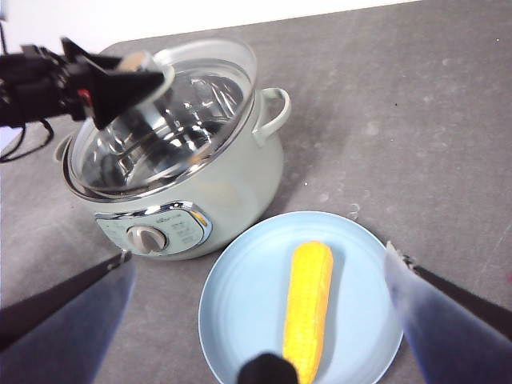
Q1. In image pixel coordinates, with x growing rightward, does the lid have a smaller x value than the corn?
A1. yes

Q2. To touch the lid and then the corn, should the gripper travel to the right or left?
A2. right

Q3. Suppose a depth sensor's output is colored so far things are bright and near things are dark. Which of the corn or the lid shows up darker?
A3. the corn

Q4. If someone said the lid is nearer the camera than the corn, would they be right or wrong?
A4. wrong

